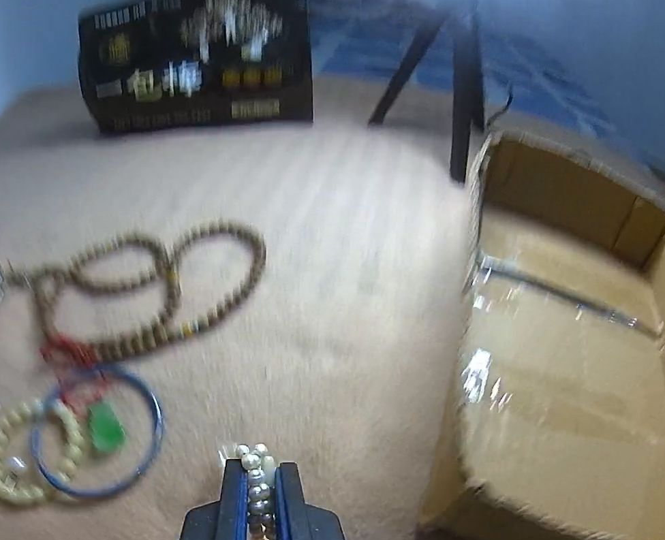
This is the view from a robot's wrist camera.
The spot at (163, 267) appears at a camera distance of 10 inches.
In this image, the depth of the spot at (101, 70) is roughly 14 inches.
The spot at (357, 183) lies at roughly 13 inches from the camera.
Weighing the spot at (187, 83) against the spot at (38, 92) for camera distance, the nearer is the spot at (187, 83).
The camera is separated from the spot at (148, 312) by 9 inches.
